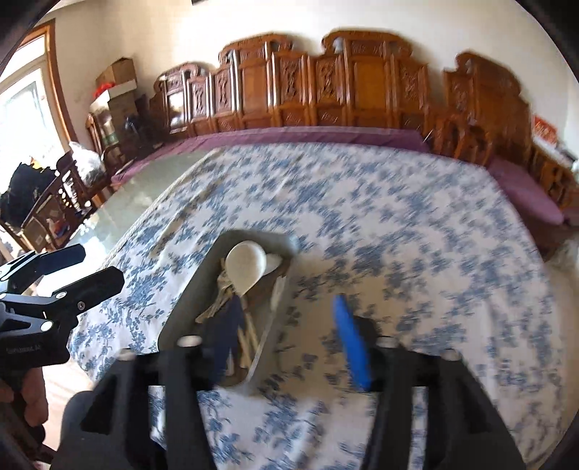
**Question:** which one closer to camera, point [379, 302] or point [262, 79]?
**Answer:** point [379, 302]

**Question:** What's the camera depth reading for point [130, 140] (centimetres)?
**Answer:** 135.3 centimeters

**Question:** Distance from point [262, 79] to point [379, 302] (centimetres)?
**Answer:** 142.0 centimeters

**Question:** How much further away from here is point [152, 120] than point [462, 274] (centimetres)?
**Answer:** 121.7 centimeters

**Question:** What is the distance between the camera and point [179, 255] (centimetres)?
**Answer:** 37.9 centimeters

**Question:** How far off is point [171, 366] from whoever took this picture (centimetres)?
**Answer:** 6.5 centimeters

